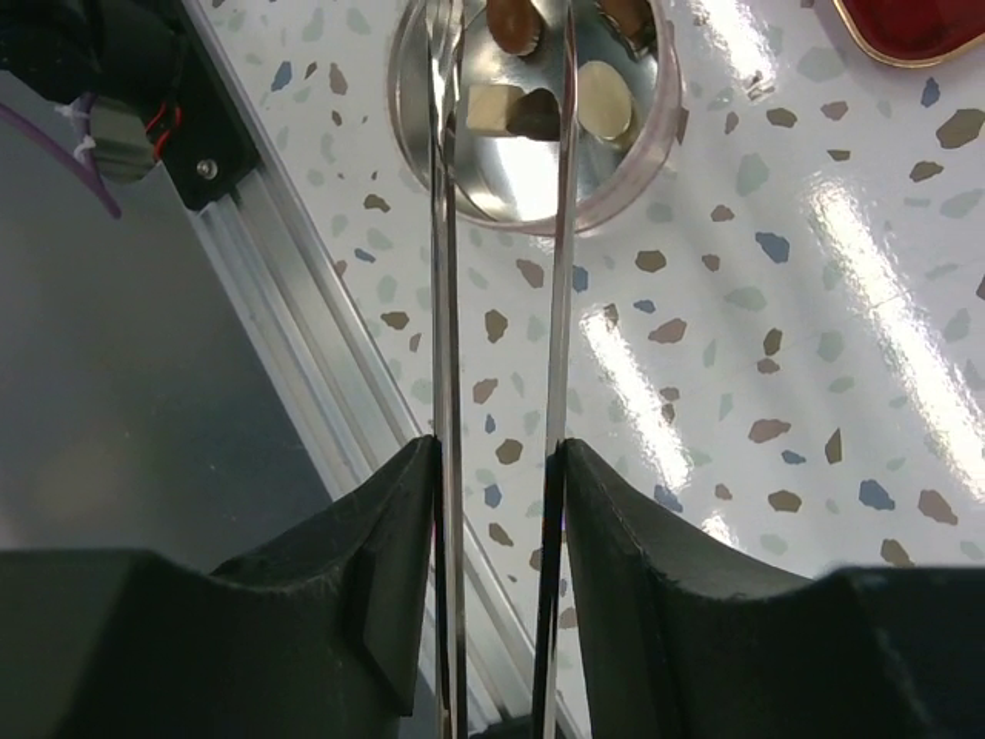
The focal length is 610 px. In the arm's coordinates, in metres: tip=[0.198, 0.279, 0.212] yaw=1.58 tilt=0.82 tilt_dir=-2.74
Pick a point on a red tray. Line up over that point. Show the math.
Red tray: pixel (901, 31)
Spot straight below the gripper: (639, 366)
Error right in the picture ≈ 0.112 m
Error up in the picture ≈ 0.155 m
Picture right, in the arm's axes = (cos(yaw), sin(yaw)) = (cos(1.58), sin(1.58)) = (-0.009, 1.000)
Picture up, in the arm's axes = (-sin(yaw), cos(yaw)) = (-1.000, -0.009)
Move = error right × picture right + error up × picture up = 0.112 × (-0.009, 1.000) + 0.155 × (-1.000, -0.009) = (-0.156, 0.111) m
Target = tip + move = (0.198, 0.279) + (-0.156, 0.111) = (0.042, 0.390) m
Length of the move = √((-0.156)² + 0.111²) = 0.191 m
Lined up already (within 0.02 m)? 0.191 ≥ 0.02, so no
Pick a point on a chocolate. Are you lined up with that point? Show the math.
Chocolate: pixel (514, 23)
Spot straight below the gripper: (639, 366)
Error right in the picture ≈ -0.060 m
Error up in the picture ≈ 0.174 m
Picture right, in the arm's axes = (cos(yaw), sin(yaw)) = (cos(1.58), sin(1.58)) = (-0.009, 1.000)
Picture up, in the arm's axes = (-sin(yaw), cos(yaw)) = (-1.000, -0.009)
Move = error right × picture right + error up × picture up = -0.060 × (-0.009, 1.000) + 0.174 × (-1.000, -0.009) = (-0.173, -0.062) m
Target = tip + move = (0.198, 0.279) + (-0.173, -0.062) = (0.025, 0.217) m
Length of the move = √((-0.173)² + (-0.062)²) = 0.184 m
Lined up (within 0.02 m)? 0.184 ≥ 0.02, so no
